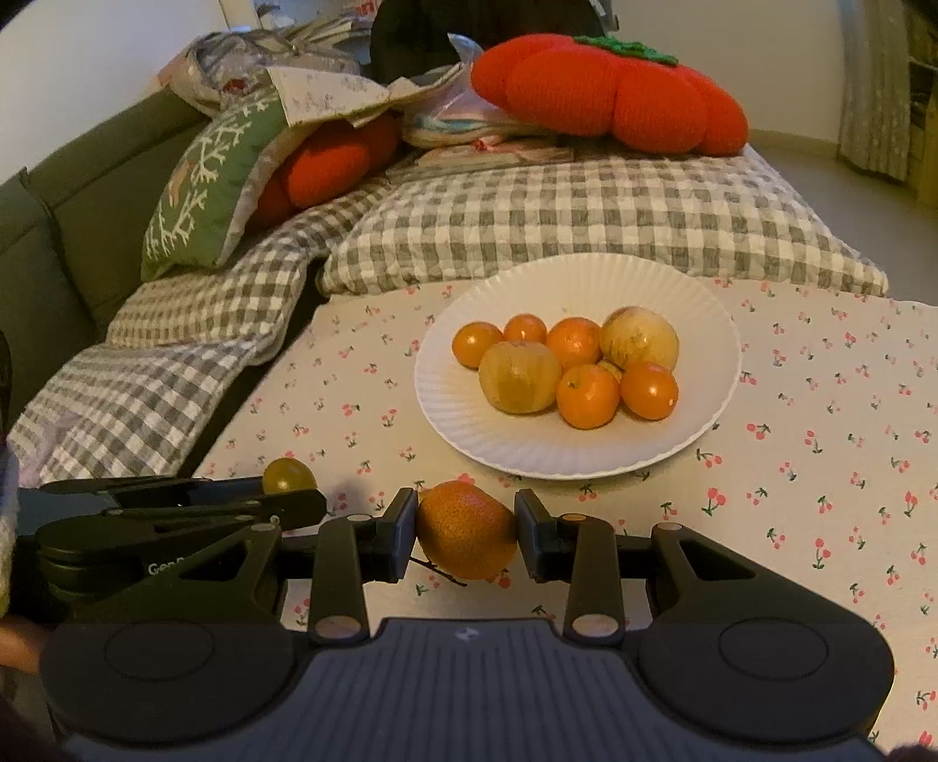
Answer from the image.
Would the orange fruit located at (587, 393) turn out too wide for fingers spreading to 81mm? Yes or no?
No.

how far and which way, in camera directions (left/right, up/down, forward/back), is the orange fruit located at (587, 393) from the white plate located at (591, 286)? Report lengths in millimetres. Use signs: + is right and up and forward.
(-31, -84, -92)

